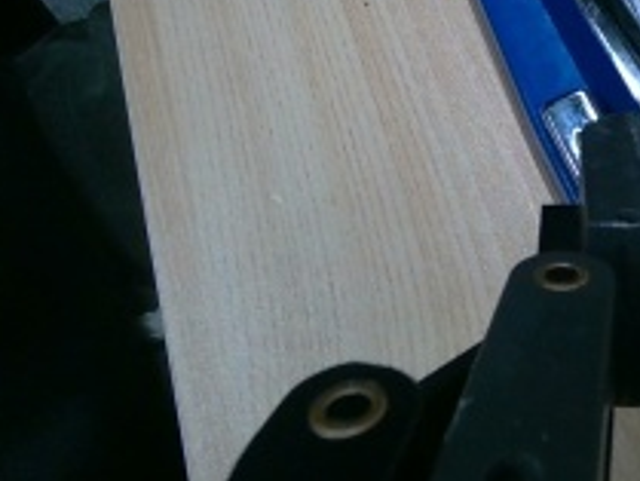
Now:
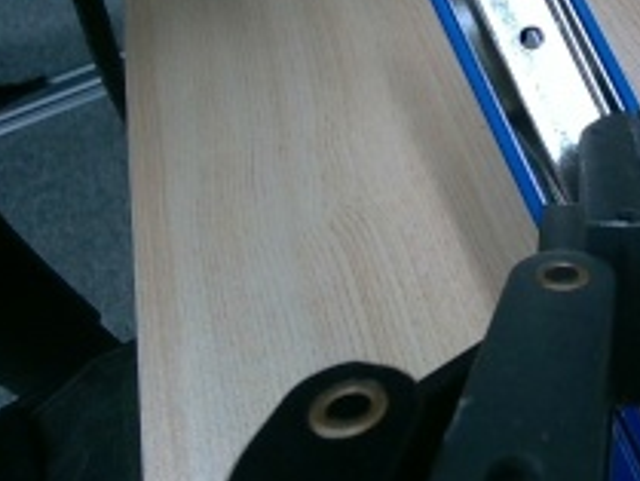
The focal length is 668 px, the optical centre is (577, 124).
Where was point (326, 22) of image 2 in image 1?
out of view
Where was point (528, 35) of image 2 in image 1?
out of view
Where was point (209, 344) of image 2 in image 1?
out of view
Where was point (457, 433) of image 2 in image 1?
on the gripper
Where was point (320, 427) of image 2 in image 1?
on the gripper
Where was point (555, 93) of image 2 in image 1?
out of view
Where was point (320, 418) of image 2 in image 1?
on the gripper
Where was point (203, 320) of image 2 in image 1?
out of view
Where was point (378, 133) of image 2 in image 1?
out of view
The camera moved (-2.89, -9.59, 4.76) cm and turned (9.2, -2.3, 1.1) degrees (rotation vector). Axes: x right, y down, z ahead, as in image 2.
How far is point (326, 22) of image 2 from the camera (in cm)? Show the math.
Same point in image 1: out of view, so can't triangulate
Estimated depth ~ 21.9 cm
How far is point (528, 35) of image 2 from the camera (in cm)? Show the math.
Same point in image 1: out of view, so can't triangulate
Estimated depth ~ 12.3 cm
